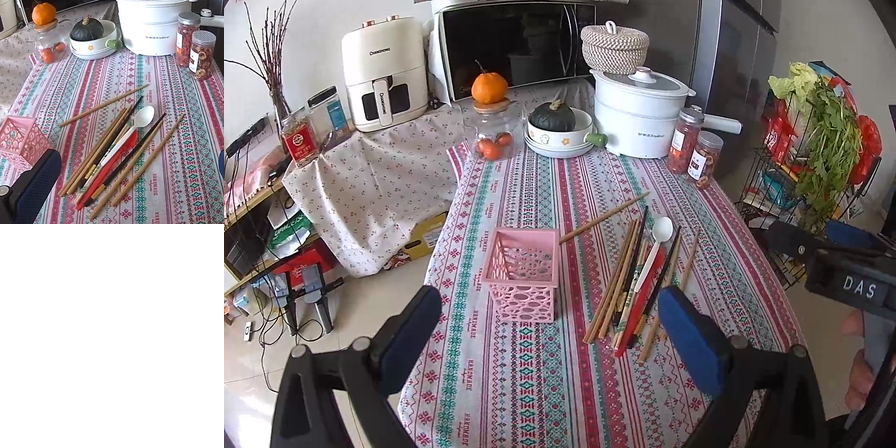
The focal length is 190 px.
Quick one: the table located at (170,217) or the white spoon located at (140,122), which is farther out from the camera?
the white spoon
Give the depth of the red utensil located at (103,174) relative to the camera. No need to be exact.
32 cm
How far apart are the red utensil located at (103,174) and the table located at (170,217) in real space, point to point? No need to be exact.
14 cm
